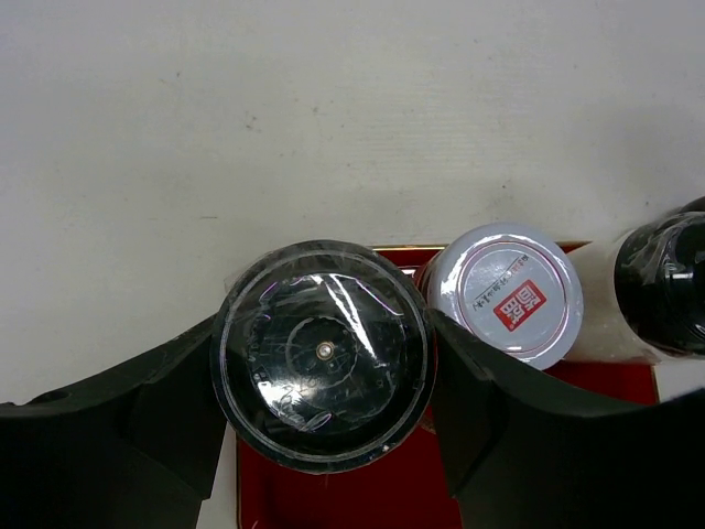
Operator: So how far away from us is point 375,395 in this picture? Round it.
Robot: The camera is 12 cm from point 375,395.
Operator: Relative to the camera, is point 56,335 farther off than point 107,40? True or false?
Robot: false
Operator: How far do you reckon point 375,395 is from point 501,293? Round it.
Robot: Estimated: 8 cm.
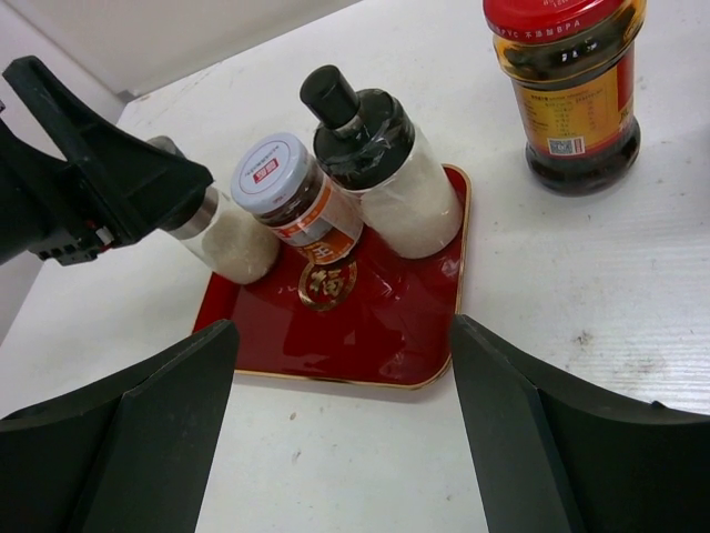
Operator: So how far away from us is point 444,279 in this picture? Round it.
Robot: The camera is 30 cm from point 444,279.
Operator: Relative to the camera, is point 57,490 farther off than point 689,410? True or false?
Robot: false
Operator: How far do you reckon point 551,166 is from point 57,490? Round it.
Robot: Estimated: 28 cm.
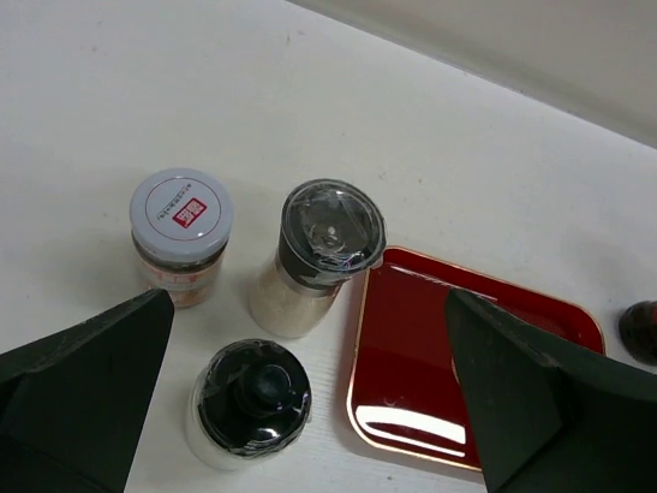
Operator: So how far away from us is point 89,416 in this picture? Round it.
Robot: The camera is 10 cm from point 89,416.
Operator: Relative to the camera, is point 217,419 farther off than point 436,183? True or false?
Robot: false
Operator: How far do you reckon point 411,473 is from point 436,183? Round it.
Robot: Estimated: 28 cm.
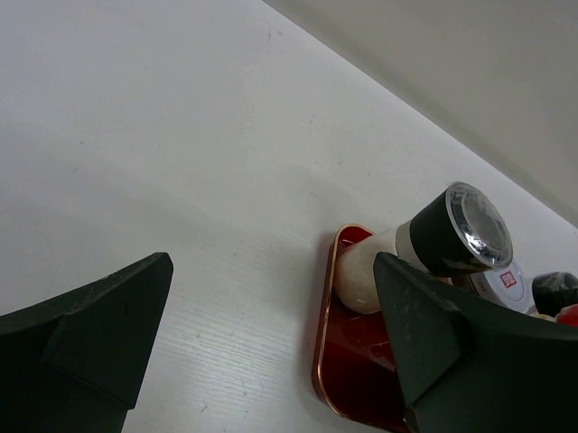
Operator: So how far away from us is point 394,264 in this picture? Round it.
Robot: The camera is 12 cm from point 394,264.
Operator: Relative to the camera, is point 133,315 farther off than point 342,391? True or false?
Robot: false
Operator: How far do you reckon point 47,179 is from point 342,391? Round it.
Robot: Estimated: 26 cm.
